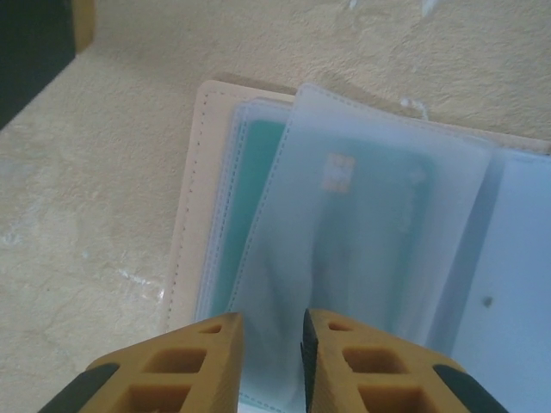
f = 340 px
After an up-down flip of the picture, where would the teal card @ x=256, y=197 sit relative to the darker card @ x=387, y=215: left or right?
Left.

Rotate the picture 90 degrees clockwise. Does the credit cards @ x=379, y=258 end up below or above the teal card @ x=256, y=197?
Below.

